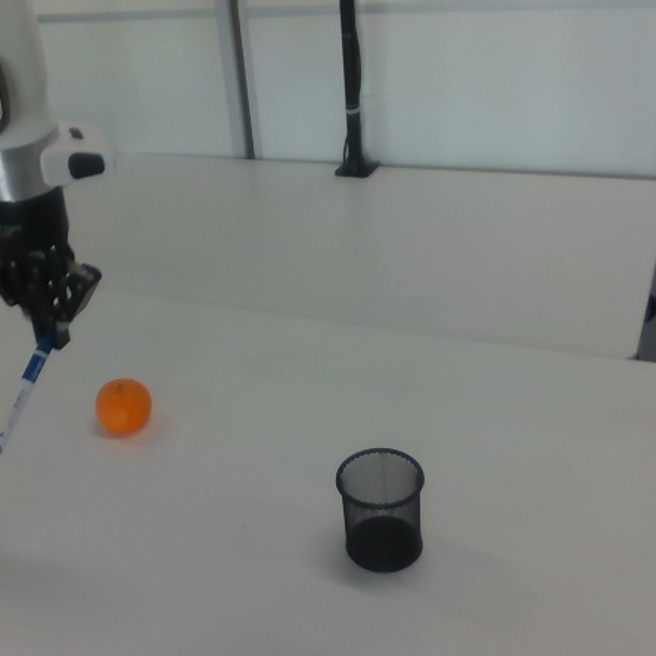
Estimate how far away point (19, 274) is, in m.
0.856
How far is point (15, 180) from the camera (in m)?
0.763
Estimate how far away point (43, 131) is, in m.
0.760
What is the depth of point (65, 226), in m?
0.831
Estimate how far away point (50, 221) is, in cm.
80.9
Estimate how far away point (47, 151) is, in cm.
76.4
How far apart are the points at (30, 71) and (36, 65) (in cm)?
0.9
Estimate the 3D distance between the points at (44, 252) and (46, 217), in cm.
4.1
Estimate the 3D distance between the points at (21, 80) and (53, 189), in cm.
11.7
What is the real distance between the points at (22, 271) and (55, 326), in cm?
6.6
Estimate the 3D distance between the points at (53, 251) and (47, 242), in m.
0.014
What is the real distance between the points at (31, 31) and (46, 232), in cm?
17.4
